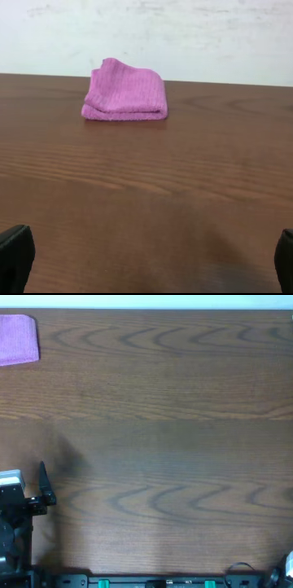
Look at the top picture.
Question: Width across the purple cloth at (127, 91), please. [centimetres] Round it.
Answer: 14 cm

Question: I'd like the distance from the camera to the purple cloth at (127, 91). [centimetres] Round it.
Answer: 49 cm

